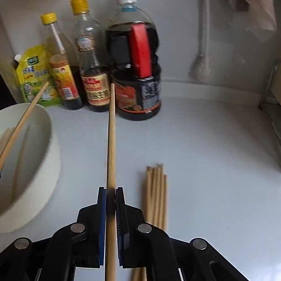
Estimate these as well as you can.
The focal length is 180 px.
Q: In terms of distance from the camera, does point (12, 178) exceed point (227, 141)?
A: no
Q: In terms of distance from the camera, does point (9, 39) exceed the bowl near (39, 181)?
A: yes
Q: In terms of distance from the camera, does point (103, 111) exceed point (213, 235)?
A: yes
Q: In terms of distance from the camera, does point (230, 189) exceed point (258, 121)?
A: no
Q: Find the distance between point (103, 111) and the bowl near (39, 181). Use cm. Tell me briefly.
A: Estimated: 23.8cm.
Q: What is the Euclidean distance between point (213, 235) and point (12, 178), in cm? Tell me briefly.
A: ~35.8cm
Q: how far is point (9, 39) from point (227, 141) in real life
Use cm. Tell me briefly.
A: Best guess: 59.2cm.
